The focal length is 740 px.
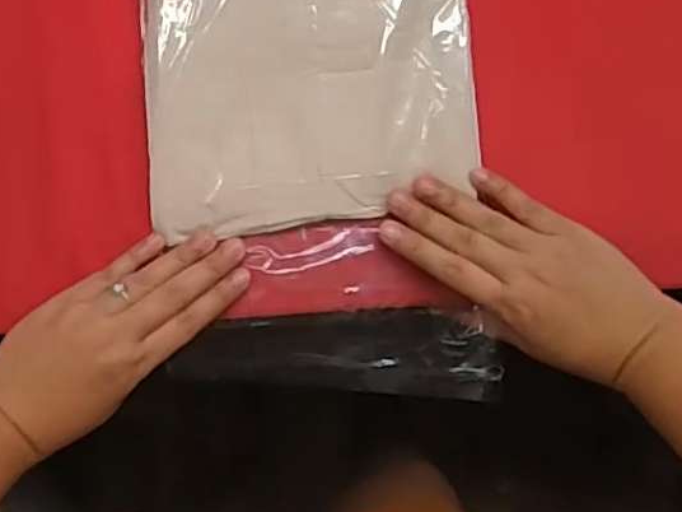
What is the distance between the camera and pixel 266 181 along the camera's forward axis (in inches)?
18.53

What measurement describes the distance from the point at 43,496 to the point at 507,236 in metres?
0.754

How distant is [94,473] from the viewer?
130.0 centimetres

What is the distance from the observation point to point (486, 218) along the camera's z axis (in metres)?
0.482

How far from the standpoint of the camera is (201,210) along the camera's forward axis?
0.470m

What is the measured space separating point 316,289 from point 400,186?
8.7cm

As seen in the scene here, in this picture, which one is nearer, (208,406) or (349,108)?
(349,108)

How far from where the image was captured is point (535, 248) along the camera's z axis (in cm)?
46.8

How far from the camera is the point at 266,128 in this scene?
46.6 cm

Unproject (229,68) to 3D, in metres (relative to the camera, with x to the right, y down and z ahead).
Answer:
(-0.071, -0.120, 0.458)

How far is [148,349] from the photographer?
445mm

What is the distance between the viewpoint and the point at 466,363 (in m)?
0.505

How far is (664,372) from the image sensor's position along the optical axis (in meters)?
0.442

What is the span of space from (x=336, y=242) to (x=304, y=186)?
0.044 m

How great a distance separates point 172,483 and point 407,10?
1.024 metres

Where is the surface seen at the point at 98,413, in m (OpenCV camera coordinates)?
(-0.149, 0.096, 0.450)

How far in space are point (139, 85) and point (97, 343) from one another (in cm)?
16.8

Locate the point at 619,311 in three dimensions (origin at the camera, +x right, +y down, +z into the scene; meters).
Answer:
(0.164, 0.031, 0.465)

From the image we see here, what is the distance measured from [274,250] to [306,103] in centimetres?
9.8

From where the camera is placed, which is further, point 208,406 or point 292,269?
point 208,406

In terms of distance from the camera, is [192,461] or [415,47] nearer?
[415,47]
